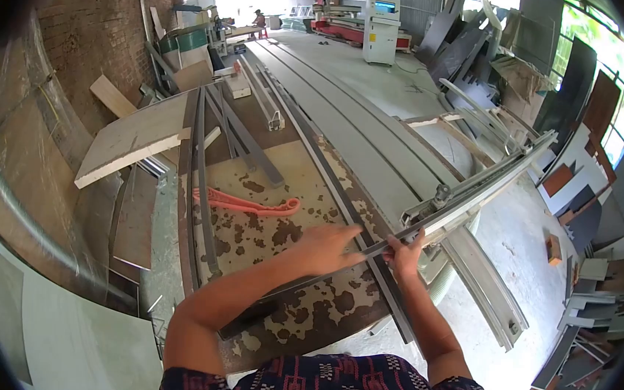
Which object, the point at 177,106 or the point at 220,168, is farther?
the point at 177,106

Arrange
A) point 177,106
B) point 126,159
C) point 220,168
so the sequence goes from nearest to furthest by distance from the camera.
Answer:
1. point 220,168
2. point 126,159
3. point 177,106

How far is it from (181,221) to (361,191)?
58.4 centimetres

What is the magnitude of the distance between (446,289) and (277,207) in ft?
4.431

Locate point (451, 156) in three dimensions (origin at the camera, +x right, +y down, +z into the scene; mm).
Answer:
(1680, -457, 2336)

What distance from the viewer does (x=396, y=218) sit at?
64.9 centimetres

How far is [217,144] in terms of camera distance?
87.3cm

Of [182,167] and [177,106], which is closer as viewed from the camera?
[182,167]

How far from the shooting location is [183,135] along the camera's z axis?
0.970m

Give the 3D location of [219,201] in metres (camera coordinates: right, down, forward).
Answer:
(-0.292, 0.021, 0.676)

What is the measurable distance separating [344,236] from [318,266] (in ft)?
0.223

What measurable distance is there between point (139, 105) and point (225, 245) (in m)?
2.758

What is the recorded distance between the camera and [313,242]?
1.168ft

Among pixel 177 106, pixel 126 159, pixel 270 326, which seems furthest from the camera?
pixel 177 106

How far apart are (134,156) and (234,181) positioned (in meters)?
0.733

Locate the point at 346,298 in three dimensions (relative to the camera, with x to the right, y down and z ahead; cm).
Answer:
(8.2, 24.9, 50.2)

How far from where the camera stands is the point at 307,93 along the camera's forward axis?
1.203m

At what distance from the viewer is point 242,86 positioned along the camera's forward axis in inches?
48.47

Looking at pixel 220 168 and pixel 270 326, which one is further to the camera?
pixel 220 168

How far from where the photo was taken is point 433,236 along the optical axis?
0.610 metres

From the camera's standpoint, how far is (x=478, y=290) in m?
0.564

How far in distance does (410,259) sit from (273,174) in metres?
0.513

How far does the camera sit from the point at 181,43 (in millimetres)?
2667
